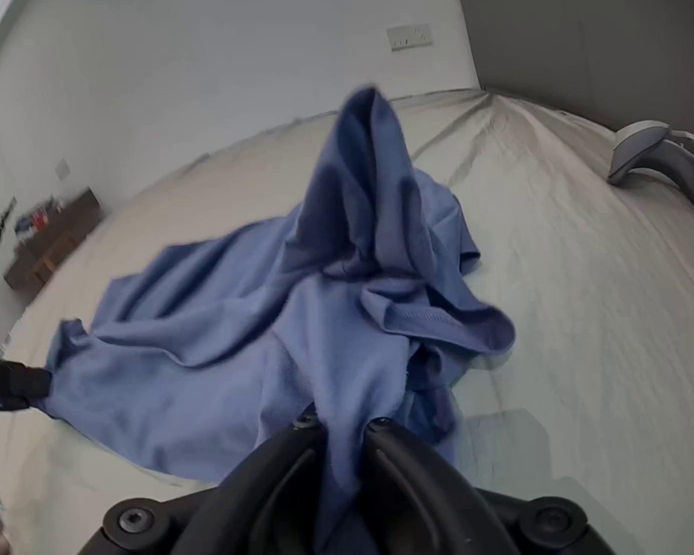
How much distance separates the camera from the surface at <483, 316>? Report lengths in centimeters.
14.6 centimetres

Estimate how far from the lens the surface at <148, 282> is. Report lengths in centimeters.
32.5 centimetres

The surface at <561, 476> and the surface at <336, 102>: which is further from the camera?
the surface at <336, 102>

